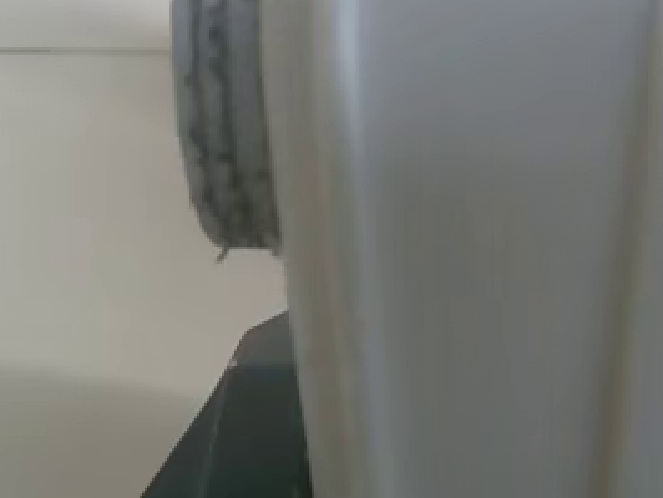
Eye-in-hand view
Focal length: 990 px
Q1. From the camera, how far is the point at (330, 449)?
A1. 5.8 cm

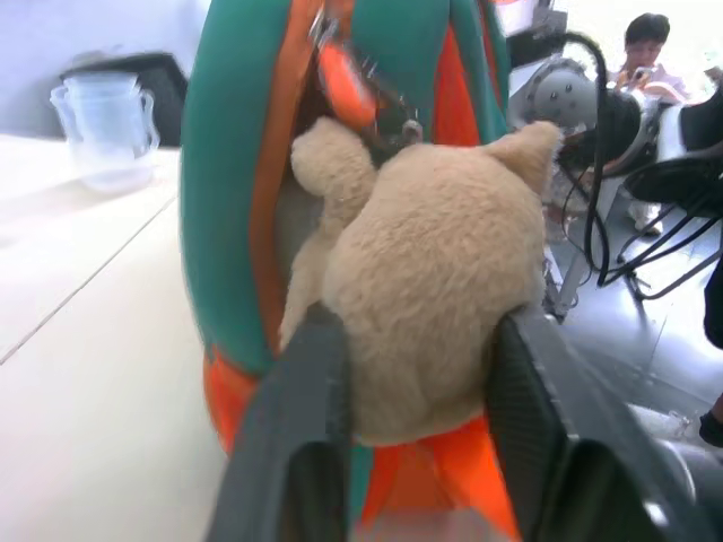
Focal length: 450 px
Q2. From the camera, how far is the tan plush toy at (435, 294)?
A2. 7.6 cm

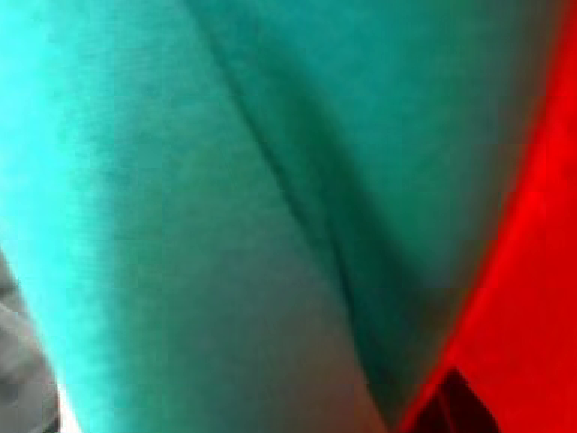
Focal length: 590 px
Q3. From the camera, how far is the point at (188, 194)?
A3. 6.0 cm

